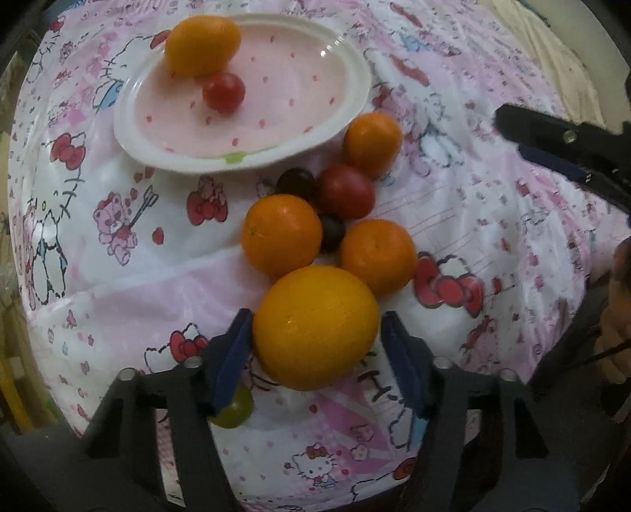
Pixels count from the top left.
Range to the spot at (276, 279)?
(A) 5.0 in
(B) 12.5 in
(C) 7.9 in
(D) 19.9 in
(A) 5.0 in
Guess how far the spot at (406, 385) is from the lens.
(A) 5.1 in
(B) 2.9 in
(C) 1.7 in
(B) 2.9 in
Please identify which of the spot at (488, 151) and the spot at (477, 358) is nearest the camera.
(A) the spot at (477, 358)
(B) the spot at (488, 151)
(A) the spot at (477, 358)
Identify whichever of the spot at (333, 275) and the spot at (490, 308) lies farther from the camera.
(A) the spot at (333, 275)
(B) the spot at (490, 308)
(B) the spot at (490, 308)
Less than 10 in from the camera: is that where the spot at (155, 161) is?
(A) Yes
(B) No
(A) Yes
